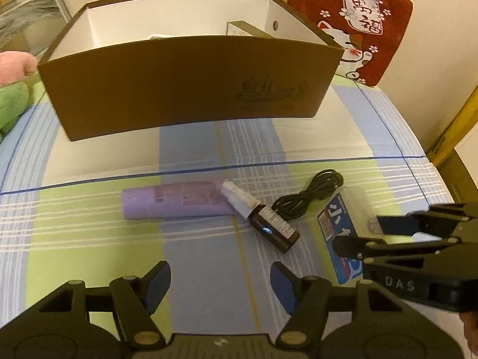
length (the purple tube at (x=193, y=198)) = 9.5 centimeters.
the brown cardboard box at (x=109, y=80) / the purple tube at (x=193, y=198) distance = 15.0 centimeters.
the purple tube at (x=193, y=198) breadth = 3.1 centimeters.
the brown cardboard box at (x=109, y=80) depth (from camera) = 21.3 centimeters.
